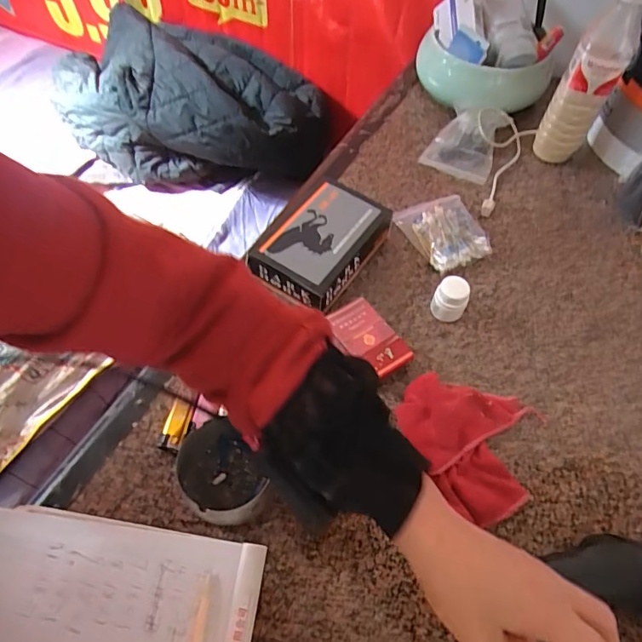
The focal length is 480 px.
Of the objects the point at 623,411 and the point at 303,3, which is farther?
the point at 303,3

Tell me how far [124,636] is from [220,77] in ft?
3.305

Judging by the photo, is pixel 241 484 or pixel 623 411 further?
pixel 623 411

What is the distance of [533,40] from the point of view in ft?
2.243

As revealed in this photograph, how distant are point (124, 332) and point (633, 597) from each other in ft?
1.405

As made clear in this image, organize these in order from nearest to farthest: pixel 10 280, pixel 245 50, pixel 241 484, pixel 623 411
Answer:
1. pixel 10 280
2. pixel 241 484
3. pixel 623 411
4. pixel 245 50

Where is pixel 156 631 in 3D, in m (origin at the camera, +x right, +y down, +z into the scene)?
(-0.129, 0.243, 0.372)

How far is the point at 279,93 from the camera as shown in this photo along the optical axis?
104.5 cm

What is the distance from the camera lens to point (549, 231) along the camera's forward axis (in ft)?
2.035

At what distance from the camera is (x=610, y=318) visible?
0.552m

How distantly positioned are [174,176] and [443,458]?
2.920 ft

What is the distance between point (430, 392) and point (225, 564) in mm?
242

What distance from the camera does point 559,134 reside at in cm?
64.2

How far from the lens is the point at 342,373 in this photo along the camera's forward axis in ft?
1.083

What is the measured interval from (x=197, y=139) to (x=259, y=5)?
33.7 cm

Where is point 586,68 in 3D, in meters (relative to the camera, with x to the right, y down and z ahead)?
(0.319, -0.303, 0.572)

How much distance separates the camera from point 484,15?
2.298ft

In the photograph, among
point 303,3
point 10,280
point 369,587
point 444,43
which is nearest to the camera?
point 10,280

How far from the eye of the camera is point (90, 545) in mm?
402

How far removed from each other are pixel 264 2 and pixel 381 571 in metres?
1.113

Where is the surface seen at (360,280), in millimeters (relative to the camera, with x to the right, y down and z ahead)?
(48, -49, 576)

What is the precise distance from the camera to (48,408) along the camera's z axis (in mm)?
717

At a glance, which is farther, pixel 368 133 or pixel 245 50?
pixel 245 50
